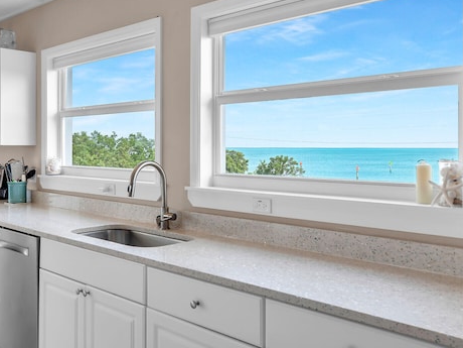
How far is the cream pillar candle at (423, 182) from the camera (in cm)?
190.0
